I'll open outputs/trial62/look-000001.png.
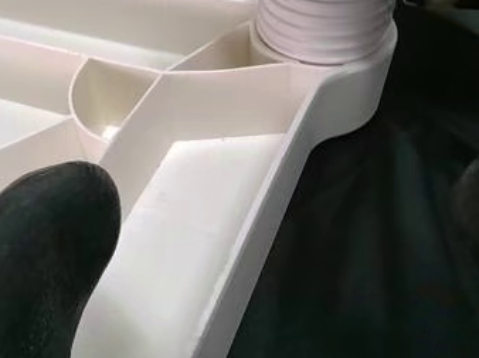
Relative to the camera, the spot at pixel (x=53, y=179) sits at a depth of eighty-six millimetres.
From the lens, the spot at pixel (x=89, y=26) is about two hundred forty-eight millimetres away.
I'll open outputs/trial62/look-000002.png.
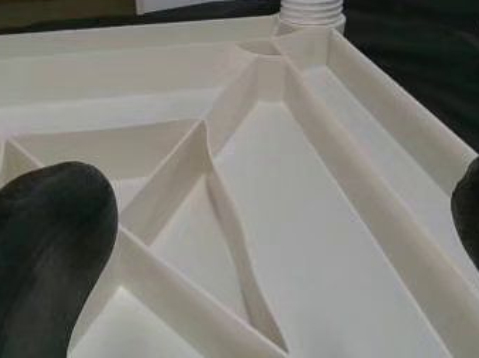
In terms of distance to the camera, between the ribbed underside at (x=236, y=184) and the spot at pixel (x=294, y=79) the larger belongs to the spot at pixel (x=294, y=79).
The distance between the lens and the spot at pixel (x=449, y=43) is four hundred ninety-four millimetres.
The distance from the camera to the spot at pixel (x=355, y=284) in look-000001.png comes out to one hundred eighty-eight millimetres.
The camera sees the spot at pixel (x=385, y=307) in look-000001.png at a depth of one hundred eighty-one millimetres.
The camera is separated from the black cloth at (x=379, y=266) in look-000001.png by one hundred ninety-two millimetres.
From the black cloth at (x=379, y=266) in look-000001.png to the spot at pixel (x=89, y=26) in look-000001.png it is one hundred fifty-six millimetres.
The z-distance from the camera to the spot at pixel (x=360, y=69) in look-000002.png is three hundred ninety-two millimetres.
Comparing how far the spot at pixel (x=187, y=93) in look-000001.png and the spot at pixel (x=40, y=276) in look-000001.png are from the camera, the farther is the spot at pixel (x=187, y=93) in look-000001.png.
